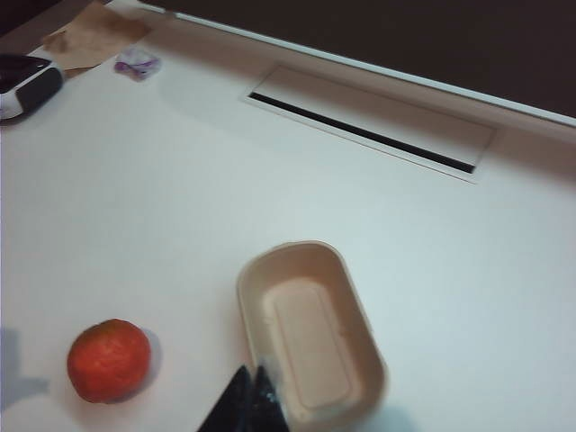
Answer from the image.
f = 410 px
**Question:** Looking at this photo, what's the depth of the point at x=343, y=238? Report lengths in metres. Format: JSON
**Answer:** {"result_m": 0.496}

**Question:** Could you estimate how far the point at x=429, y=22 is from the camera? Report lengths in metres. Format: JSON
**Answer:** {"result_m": 0.536}

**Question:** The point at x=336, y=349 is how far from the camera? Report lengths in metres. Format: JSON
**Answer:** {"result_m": 0.416}

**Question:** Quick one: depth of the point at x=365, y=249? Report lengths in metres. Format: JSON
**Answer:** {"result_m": 0.483}

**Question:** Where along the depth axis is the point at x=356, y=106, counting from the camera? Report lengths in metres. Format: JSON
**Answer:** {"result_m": 0.637}

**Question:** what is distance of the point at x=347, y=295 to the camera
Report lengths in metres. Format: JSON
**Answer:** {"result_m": 0.416}

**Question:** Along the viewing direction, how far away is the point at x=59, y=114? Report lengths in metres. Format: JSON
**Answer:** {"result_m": 0.713}

